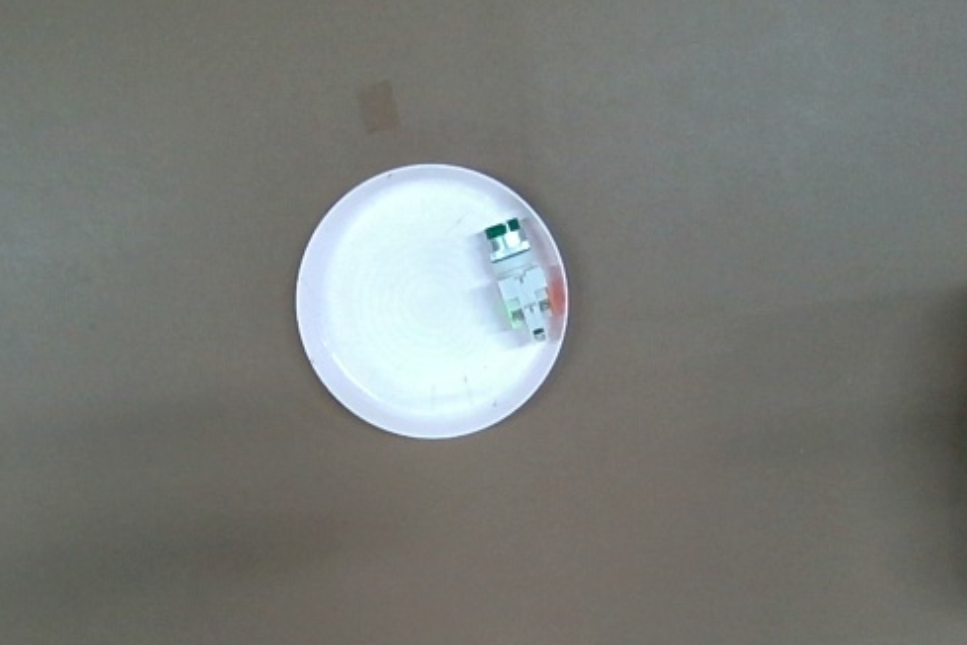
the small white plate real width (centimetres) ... 18
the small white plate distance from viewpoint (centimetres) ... 54
